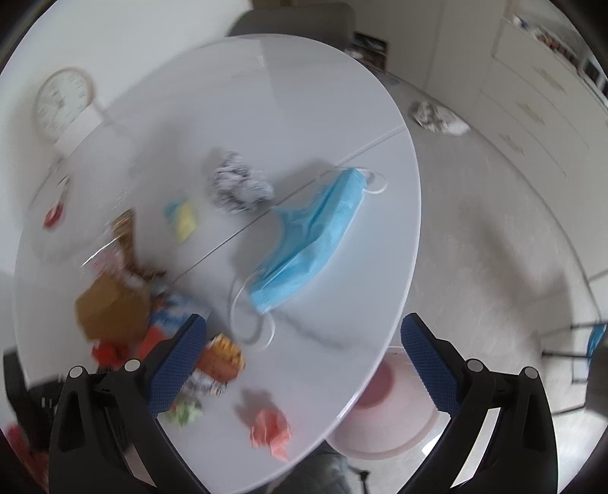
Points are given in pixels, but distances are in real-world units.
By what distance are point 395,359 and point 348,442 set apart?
0.775 ft

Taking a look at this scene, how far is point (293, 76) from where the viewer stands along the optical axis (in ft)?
1.133

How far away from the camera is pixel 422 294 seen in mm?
893

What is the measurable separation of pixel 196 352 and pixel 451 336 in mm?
1040

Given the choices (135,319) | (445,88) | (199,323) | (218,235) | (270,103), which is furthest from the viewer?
(445,88)

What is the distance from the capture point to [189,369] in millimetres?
85

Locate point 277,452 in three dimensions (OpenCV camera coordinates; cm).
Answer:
(-2.3, 18.0, 15.1)

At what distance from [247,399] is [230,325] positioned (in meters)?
0.075

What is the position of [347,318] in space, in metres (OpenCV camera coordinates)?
(0.039, 0.060, 0.202)

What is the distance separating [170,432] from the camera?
0.564ft

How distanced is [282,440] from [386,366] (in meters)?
0.467

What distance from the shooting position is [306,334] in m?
0.201

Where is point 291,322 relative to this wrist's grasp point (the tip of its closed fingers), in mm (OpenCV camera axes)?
(-12, 28, 77)

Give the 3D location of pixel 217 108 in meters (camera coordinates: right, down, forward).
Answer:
(-0.149, -0.248, 0.333)

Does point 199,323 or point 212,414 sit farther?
point 212,414

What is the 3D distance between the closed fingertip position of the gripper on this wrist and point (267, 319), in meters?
0.091

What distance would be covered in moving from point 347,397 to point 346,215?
16.2 centimetres

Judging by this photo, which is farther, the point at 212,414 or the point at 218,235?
the point at 218,235

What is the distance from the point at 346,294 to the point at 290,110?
275 millimetres

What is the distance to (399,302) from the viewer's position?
20.2 centimetres

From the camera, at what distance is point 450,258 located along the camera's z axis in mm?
924

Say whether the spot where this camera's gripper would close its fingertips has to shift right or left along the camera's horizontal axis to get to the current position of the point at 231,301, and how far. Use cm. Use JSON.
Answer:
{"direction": "left", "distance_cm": 7.1}

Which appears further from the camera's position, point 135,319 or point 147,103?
point 147,103

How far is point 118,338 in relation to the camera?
0.169m

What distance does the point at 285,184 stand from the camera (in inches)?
10.14

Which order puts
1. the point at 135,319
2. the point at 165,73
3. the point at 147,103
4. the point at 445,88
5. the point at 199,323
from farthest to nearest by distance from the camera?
the point at 445,88 > the point at 165,73 > the point at 147,103 > the point at 135,319 > the point at 199,323

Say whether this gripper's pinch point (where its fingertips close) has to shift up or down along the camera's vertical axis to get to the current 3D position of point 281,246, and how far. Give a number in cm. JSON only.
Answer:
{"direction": "up", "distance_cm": 4.1}
